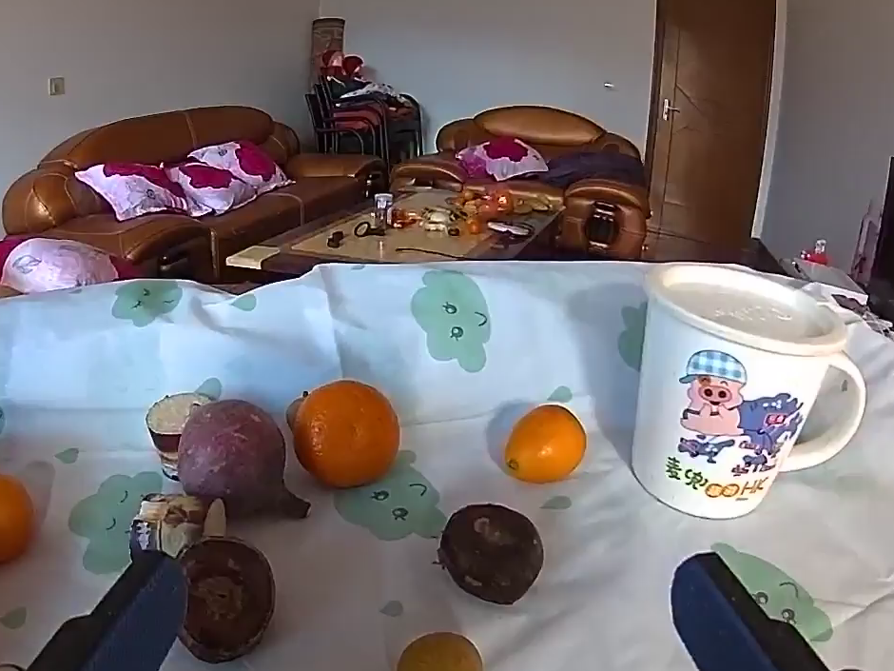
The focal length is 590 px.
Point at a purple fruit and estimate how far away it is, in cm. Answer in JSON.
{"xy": [233, 444], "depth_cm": 21.7}
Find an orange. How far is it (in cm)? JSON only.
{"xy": [344, 425], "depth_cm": 24.9}
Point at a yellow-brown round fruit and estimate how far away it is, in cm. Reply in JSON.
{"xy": [439, 666], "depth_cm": 16.3}
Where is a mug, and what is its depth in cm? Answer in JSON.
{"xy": [741, 353], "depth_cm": 20.2}
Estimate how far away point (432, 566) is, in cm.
22.1
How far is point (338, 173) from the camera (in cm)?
331.4
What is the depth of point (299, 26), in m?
3.747
